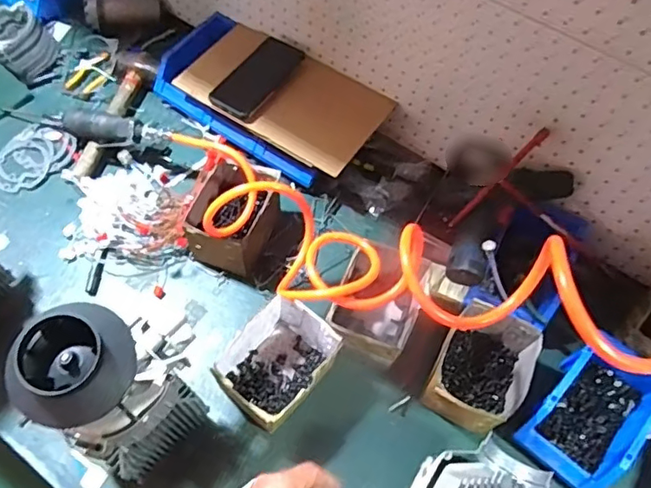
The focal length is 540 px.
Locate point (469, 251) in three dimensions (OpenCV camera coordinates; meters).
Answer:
(0.196, 0.012, 0.759)

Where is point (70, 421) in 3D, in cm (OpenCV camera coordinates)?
(-20.8, 14.5, 41.6)

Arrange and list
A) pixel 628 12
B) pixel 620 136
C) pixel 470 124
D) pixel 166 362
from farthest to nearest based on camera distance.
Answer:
pixel 470 124, pixel 620 136, pixel 628 12, pixel 166 362

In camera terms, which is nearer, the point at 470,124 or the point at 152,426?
the point at 152,426

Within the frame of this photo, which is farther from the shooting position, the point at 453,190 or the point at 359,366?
the point at 453,190

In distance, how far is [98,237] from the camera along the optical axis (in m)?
0.810

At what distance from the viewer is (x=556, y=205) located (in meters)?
0.840

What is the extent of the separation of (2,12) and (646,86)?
41.31 inches

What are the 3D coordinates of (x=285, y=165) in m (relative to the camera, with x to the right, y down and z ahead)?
(-0.068, -0.128, 0.903)

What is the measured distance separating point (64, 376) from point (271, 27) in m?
0.717

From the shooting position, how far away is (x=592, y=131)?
0.728 meters

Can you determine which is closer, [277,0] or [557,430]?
[557,430]

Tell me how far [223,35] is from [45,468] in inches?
29.83

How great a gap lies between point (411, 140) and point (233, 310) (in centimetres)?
41.2

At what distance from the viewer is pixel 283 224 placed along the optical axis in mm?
871

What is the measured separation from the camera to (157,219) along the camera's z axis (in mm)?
830

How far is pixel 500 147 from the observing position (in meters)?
0.835

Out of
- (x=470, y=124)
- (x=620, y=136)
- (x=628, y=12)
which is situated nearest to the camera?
(x=628, y=12)

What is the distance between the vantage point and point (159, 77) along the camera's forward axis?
3.142 ft

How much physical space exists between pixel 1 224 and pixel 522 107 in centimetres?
83.4

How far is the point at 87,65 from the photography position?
1.020 metres

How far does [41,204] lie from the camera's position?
0.888 metres
